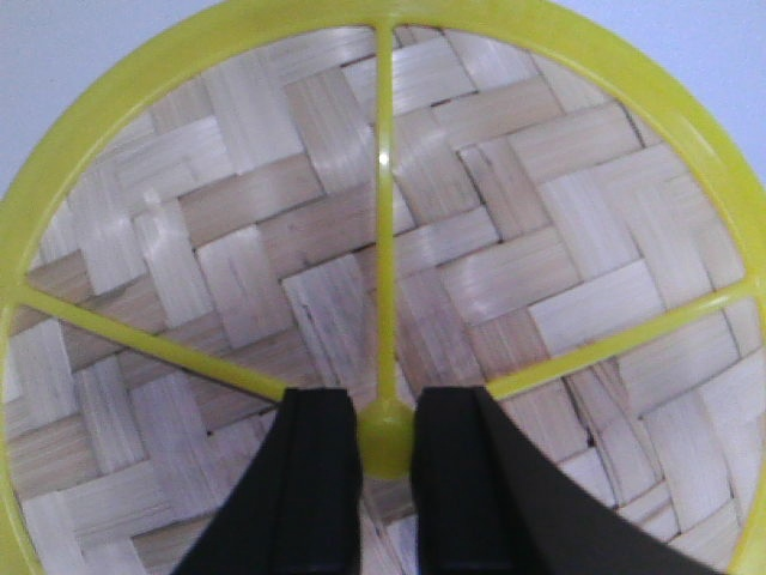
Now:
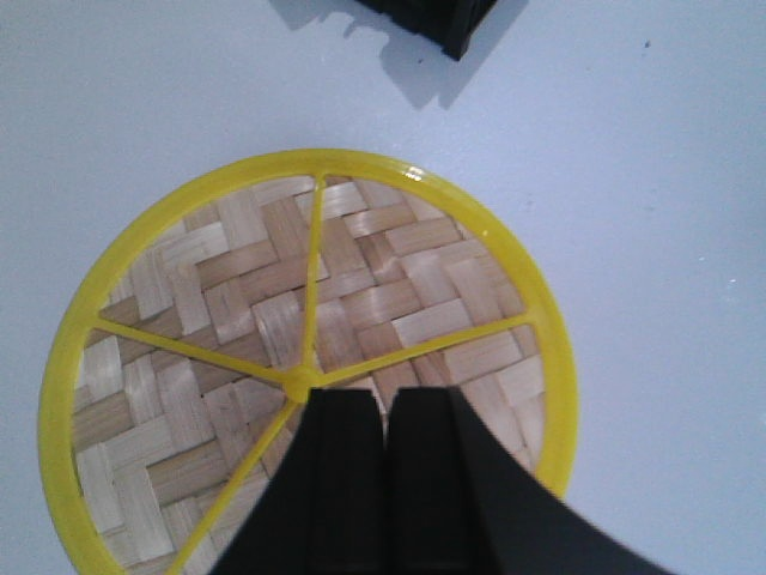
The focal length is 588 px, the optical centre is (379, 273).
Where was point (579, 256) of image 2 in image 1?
hidden
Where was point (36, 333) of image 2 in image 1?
hidden
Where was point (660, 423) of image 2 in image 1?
out of view
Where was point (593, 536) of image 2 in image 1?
on the gripper
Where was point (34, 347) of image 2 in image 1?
hidden
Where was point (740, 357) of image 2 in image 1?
out of view
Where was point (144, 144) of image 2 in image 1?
hidden
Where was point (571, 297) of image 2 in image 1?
hidden
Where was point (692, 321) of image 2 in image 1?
out of view
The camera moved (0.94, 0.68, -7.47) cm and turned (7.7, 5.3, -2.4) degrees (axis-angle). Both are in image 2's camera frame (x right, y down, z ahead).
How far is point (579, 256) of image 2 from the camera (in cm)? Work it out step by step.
Same point in image 1: hidden, so can't triangulate
Depth ≈ 41.2 cm
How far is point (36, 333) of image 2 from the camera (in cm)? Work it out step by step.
Same point in image 1: hidden, so can't triangulate
Depth ≈ 38.1 cm
